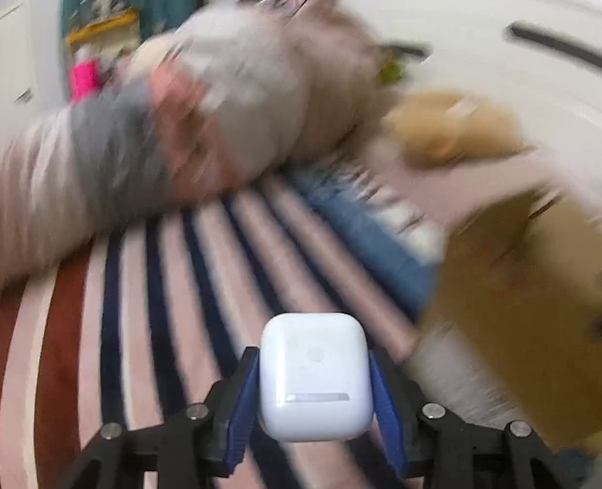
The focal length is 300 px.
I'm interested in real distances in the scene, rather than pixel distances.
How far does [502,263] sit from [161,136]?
495mm

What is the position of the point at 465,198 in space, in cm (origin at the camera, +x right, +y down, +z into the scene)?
(24.3, -7.4, 39.7)

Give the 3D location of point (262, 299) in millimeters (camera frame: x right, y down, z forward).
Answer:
(-46, 64, 347)

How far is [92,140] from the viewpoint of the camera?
366 millimetres

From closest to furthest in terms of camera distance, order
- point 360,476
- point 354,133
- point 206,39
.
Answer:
point 360,476, point 206,39, point 354,133

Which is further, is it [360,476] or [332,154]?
[332,154]

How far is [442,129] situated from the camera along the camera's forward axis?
435 mm

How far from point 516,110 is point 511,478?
0.837 meters

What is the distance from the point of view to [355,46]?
1.762 ft

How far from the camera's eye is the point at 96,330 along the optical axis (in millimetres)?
306

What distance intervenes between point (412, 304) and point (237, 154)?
36.8 centimetres

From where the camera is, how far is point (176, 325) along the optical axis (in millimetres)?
316

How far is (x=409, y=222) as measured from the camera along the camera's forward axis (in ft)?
1.502

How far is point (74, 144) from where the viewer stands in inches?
13.78

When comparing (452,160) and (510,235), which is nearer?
(510,235)

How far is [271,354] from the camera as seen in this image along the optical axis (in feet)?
0.348

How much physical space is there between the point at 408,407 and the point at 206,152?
497 mm

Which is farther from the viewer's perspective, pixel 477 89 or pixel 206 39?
pixel 477 89

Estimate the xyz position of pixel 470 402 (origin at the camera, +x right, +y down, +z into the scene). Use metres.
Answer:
(0.126, 0.115, 0.175)

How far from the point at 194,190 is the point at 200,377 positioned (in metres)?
0.340

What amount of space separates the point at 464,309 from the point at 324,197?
39.5 cm

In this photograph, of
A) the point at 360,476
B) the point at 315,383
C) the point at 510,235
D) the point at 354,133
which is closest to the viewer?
the point at 315,383

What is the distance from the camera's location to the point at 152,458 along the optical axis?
0.057 meters
